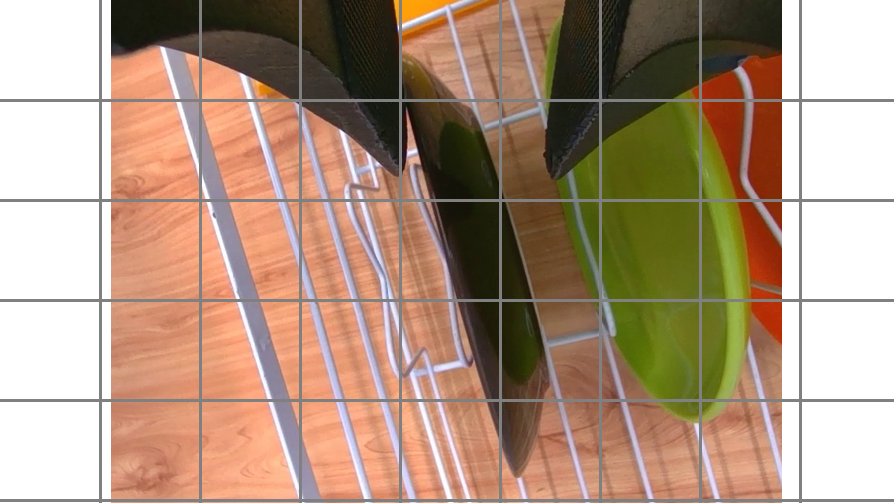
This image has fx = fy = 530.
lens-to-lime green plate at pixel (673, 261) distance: 6 in
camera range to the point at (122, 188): 14 in
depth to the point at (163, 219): 14 in
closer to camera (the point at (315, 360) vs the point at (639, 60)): the point at (639, 60)
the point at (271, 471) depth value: 14 in
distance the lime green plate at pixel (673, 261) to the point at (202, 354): 12 in
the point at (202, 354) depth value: 14 in
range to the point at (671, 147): 5 in
